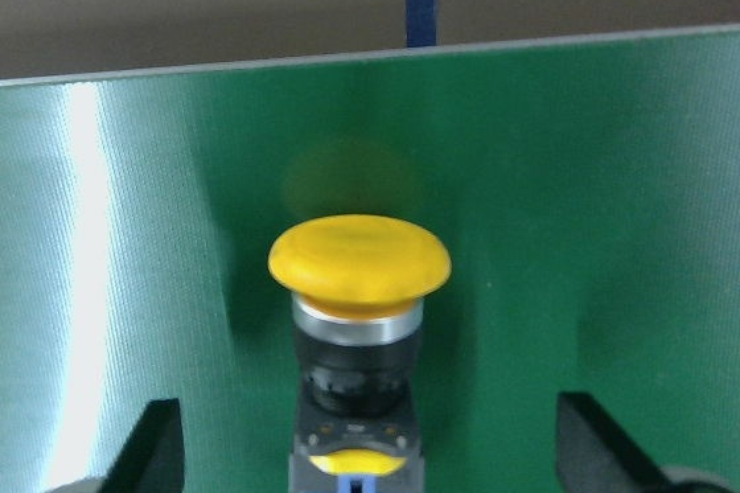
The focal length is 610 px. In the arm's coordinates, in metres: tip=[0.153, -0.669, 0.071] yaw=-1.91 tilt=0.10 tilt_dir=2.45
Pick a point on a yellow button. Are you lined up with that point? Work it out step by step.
Yellow button: pixel (357, 266)
Where the gripper would land: (366, 411)
Error right in the image: about -0.003 m
Error up in the image: about 0.045 m
Image right, in the arm's axes = (cos(yaw), sin(yaw)) = (cos(-1.91), sin(-1.91)) = (-0.333, -0.943)
Image up, in the arm's axes = (-sin(yaw), cos(yaw)) = (0.943, -0.333)
Move = error right * image right + error up * image up = -0.003 * (-0.333, -0.943) + 0.045 * (0.943, -0.333) = (0.043, -0.012) m
New position = tip + move = (0.153, -0.669) + (0.043, -0.012) = (0.196, -0.681) m
Distance to move = sqrt(0.043^2 + (-0.012)^2) = 0.045 m
Lined up (within 0.02 m)? 0.045 >= 0.02, so no
